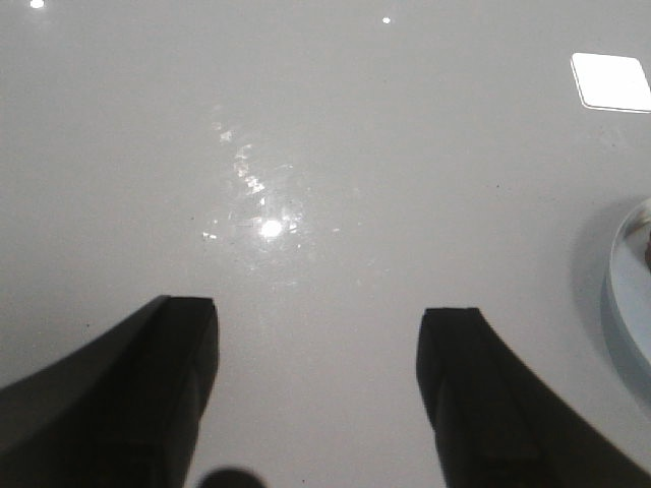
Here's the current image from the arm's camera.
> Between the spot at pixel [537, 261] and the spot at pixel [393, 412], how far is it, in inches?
Roughly 6.0 inches in a straight line.
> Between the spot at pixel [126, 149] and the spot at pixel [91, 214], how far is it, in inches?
Roughly 2.4 inches in a straight line.
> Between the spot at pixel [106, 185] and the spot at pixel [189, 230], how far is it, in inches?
Roughly 2.9 inches in a straight line.
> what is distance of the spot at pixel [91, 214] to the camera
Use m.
About 0.355 meters from the camera.
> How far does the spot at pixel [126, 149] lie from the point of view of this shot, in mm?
I'd estimate 386 millimeters.
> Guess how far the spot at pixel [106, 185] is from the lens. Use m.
The depth is 0.368 meters.
